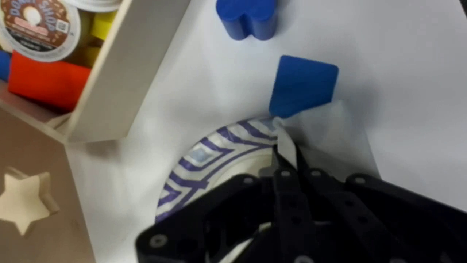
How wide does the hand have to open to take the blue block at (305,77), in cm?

3cm

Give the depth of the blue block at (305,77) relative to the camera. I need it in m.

0.14m

